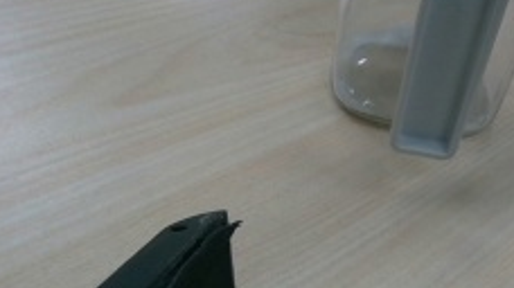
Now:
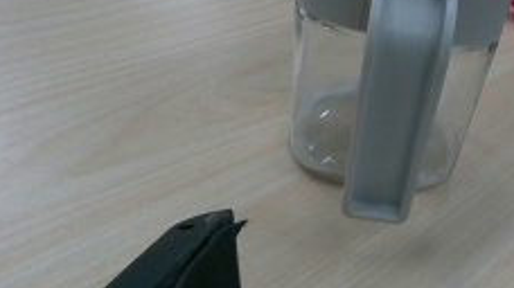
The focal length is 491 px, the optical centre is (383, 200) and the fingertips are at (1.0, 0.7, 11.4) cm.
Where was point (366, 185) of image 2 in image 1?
[416, 120]
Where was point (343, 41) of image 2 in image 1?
out of view
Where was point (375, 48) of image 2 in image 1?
out of view
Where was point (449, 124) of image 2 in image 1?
[491, 76]
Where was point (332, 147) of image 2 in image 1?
[372, 92]
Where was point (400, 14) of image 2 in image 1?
out of view
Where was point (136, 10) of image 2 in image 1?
out of view
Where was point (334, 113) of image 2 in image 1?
[373, 60]
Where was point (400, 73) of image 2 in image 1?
[461, 0]
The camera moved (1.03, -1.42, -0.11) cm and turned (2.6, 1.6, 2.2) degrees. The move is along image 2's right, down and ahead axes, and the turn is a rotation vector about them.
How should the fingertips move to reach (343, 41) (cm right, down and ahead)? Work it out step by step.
Same point in image 1: out of view, so can't triangulate
Depth ≈ 16.6 cm
Right of the camera = (x - centre x) * depth / focal length = (343 - 383) * 16.6 / 491 = -1.4 cm
Down from the camera = (y - centre y) * depth / focal length = (41 - 200) * 16.6 / 491 = -5.4 cm
Offset = (right, down, depth) - fingertips = (-1.4, -5.4, 16.6) - (1.0, 0.7, 11.4) = (-2.4, -6.1, 5.2) cm
Between the fingers? no
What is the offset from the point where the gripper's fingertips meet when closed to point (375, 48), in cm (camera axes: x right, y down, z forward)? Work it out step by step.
Same point in image 1: out of view, so can't triangulate
Depth ≈ 13.2 cm
Right of the camera = (x - centre x) * depth / focal length = (375 - 383) * 13.2 / 491 = -0.2 cm
Down from the camera = (y - centre y) * depth / focal length = (48 - 200) * 13.2 / 491 = -4.1 cm
Offset = (right, down, depth) - fingertips = (-0.2, -4.1, 13.2) - (1.0, 0.7, 11.4) = (-1.2, -4.8, 1.8) cm
Between the fingers? no
